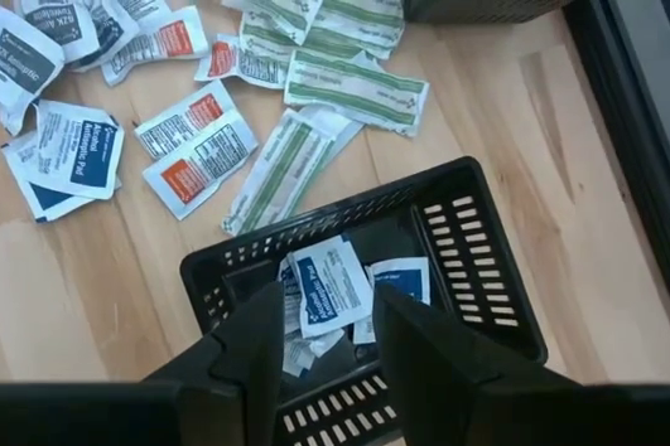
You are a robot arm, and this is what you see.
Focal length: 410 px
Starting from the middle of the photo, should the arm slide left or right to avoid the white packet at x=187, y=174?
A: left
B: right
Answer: B
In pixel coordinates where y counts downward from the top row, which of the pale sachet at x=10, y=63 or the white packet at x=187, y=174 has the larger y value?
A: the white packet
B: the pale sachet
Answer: A
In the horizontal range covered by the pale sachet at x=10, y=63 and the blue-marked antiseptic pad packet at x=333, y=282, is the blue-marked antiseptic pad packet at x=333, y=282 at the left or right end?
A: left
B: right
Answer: B
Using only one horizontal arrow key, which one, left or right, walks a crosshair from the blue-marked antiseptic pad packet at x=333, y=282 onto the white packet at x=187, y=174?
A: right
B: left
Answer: B
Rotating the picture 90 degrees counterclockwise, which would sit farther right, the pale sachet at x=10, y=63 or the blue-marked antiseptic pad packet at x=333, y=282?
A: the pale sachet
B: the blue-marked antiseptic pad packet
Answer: B
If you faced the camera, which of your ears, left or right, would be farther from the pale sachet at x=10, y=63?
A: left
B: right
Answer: A
